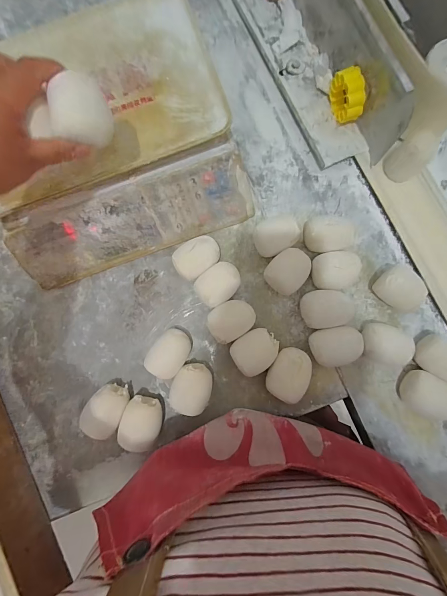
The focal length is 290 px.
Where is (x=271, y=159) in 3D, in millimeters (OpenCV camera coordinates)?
(74, -213, 445)

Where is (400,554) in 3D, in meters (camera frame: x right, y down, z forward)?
(0.126, 0.182, 0.205)

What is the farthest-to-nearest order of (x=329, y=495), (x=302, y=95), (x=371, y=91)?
(x=302, y=95) > (x=371, y=91) > (x=329, y=495)

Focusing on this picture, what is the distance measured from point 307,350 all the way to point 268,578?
25.2 centimetres

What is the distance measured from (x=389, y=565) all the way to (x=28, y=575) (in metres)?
0.394

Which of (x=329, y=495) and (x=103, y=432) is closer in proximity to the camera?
(x=329, y=495)

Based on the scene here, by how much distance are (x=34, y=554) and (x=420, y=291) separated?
1.912 feet

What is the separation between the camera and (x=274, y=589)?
0.190 meters

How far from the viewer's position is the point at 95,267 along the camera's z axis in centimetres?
42.4

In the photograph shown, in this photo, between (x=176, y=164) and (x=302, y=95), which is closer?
(x=176, y=164)

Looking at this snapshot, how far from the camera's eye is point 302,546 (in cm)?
21.0

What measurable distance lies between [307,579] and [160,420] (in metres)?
0.236

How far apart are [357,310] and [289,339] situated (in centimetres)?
10.5

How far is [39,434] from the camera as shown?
41.3cm

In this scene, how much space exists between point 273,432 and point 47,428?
32.1cm

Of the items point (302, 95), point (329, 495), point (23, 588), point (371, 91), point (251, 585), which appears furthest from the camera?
point (302, 95)

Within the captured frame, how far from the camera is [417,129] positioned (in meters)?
0.376

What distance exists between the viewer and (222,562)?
0.204m

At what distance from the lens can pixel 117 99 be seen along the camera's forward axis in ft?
1.195

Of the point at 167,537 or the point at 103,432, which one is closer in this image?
the point at 167,537

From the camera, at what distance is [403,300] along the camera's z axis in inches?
14.56

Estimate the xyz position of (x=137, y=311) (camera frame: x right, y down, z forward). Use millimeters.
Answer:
(-126, 19, 427)

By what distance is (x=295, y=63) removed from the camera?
447mm
